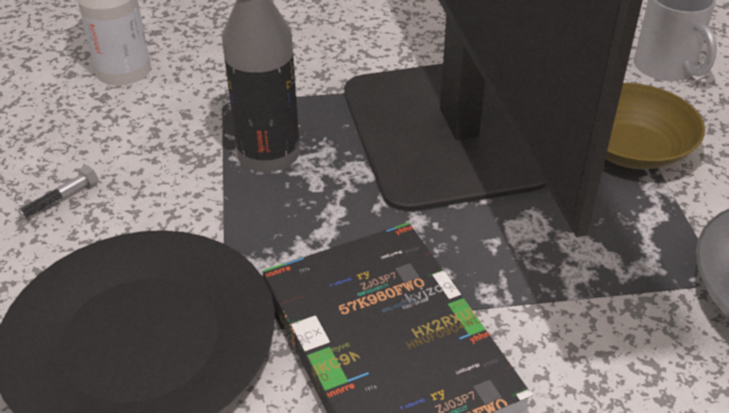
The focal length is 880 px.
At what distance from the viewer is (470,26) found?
75.1 centimetres

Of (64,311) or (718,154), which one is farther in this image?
(718,154)

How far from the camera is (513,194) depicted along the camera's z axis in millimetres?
842

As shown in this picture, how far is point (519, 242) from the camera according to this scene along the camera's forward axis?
796 millimetres

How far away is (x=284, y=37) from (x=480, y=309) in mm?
295

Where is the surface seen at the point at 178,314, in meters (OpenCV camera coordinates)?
(-0.154, 0.089, 0.730)

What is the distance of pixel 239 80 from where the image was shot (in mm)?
799

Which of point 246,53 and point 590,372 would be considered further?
point 246,53

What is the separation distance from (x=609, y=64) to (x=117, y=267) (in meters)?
0.456

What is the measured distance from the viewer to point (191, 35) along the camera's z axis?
105.4 cm

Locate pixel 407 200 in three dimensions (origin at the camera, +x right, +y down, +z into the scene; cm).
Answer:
(4.0, -0.6, 82.3)

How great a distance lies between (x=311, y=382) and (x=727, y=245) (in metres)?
0.382

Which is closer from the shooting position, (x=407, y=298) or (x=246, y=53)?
(x=407, y=298)

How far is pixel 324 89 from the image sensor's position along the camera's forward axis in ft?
3.188

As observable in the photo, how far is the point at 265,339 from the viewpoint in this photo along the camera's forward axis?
0.695 m

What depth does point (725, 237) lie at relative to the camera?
76.8 cm

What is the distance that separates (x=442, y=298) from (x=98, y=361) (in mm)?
278
